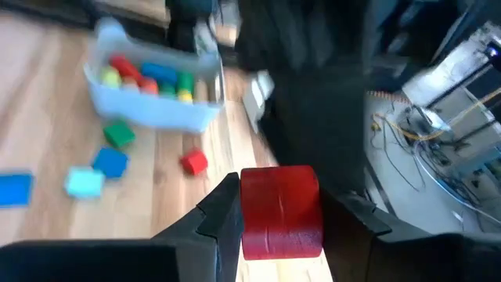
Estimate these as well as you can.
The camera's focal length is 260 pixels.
From the camera's viewpoint, does the small bright-blue block seen at (112,160) sit closer or farther than the red block seen at (282,235)?
Answer: farther
Based on the image, is the red block seen at (282,235) more than 4.1 centimetres across? Write 1 for yes and 0 for no.
Answer: 0
Which is it in the photo: is the small bright-blue block seen at (112,160) to the left or to the right of the red block seen at (282,235)?
Answer: left
Is the red block seen at (282,235) to the right of the blue block seen at (14,182) or to the left of it, in the image?
Answer: right
compared to the red block seen at (282,235), is the blue block seen at (14,182) closer to or farther from the camera?
Answer: farther
